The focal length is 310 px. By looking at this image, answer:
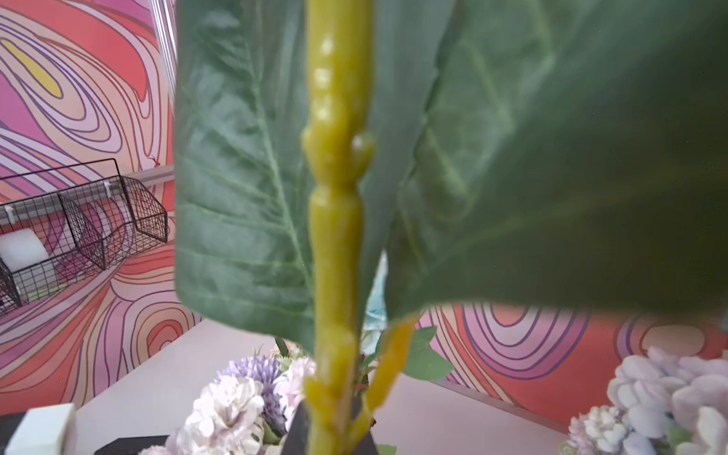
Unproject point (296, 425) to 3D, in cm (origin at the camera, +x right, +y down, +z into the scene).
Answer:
(-1.6, 4.4, 7.1)

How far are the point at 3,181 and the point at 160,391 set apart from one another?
456 millimetres

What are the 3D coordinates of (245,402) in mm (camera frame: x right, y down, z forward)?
(-68, 94, 171)

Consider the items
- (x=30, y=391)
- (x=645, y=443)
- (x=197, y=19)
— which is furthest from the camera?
(x=30, y=391)

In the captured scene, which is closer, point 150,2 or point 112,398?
point 112,398

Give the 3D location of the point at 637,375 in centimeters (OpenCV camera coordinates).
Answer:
(18.9, 9.7, 23.9)

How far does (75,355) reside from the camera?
1.941 ft

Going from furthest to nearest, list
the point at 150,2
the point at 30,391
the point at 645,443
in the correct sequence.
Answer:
the point at 150,2 → the point at 30,391 → the point at 645,443

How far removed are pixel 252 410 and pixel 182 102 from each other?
0.160m

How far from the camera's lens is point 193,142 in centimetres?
7.2

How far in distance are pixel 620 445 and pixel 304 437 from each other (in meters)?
0.279

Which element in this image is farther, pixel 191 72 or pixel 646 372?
pixel 646 372

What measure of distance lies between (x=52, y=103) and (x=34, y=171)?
0.402ft

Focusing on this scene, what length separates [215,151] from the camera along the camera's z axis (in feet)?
0.233

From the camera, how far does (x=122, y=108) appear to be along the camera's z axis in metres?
0.629

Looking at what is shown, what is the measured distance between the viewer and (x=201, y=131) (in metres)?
0.071

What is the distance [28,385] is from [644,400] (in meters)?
0.906

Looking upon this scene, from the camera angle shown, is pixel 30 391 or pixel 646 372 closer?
pixel 646 372

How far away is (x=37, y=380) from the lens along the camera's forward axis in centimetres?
53.9

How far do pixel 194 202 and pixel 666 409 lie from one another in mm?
304

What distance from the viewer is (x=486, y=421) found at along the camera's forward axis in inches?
21.97

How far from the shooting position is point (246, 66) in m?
0.068

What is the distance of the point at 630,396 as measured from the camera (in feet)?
0.789
